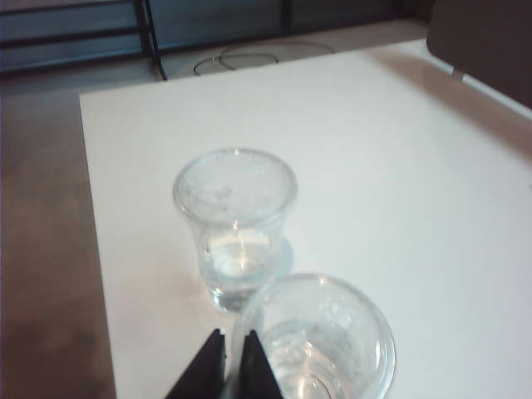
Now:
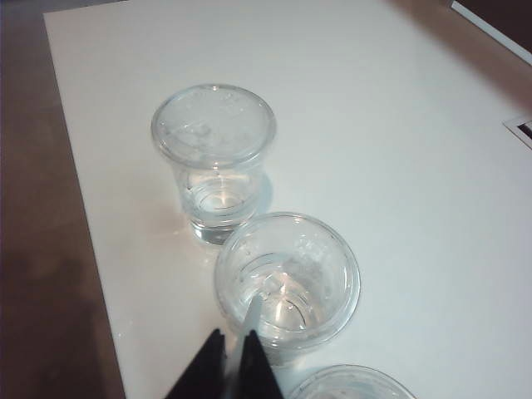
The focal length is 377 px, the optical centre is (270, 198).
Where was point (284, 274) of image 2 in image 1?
[308, 344]
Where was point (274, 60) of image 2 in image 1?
[293, 131]
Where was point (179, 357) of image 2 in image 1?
out of view
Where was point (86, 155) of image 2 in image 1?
[108, 221]
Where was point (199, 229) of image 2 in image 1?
[217, 295]
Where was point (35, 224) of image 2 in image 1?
[52, 296]
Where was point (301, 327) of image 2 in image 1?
out of view
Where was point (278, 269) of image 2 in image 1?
[301, 337]
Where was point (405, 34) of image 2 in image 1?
[419, 106]
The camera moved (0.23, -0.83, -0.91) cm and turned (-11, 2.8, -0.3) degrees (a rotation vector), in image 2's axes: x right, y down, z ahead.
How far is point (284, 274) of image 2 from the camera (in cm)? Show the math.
Match in image 1: (308, 344)
Lens distortion: small
Without the rotation = (308, 344) rotated by (11, -2.8, 0.3) degrees = (287, 265)
Disparity in y = 265 − 274 = -9 px, too small to triangulate
Depth ≈ 25.0 cm
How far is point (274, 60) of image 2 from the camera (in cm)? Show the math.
Match in image 1: (293, 131)
Lens distortion: small
Without the rotation = (293, 131) rotated by (11, -2.8, 0.3) degrees = (276, 53)
Disparity in y = 53 − 60 = -7 px, too small to triangulate
Depth ≈ 60.1 cm
